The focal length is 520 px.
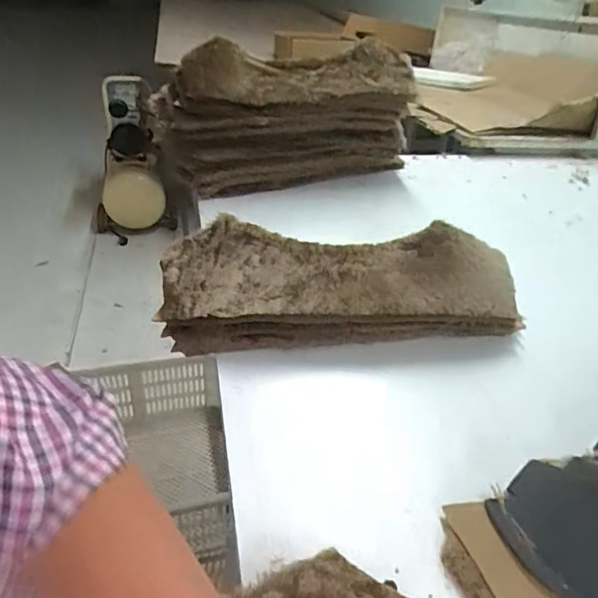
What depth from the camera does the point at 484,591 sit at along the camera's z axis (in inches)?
12.19

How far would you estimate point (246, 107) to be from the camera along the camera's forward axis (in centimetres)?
71.0

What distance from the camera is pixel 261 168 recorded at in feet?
2.467

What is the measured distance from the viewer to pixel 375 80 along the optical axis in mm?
787

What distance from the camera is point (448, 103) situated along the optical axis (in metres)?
1.432

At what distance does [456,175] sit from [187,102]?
0.475 meters

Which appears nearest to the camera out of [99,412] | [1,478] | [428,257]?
[1,478]

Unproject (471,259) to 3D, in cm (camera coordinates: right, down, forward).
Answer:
(17.6, -4.0, 52.7)

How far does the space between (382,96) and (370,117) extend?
36 mm

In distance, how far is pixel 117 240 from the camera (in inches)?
78.05

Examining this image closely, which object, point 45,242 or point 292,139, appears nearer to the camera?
point 292,139

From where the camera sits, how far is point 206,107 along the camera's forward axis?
0.713 m

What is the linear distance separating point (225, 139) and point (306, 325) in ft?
1.215

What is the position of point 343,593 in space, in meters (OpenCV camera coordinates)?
(0.025, 0.165, 0.290)

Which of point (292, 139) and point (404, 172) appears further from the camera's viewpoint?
point (404, 172)

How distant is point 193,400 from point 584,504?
3.636ft

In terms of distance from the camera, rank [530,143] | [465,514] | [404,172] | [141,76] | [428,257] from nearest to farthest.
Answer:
[465,514] < [428,257] < [404,172] < [530,143] < [141,76]

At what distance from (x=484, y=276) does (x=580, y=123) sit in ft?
2.507

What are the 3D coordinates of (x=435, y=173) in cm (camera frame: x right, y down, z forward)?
(23.8, -21.8, 90.2)

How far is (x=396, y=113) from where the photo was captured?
789mm

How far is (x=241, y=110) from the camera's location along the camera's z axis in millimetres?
712

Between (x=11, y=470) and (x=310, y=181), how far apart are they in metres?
0.654

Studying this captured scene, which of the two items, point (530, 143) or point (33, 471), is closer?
point (33, 471)
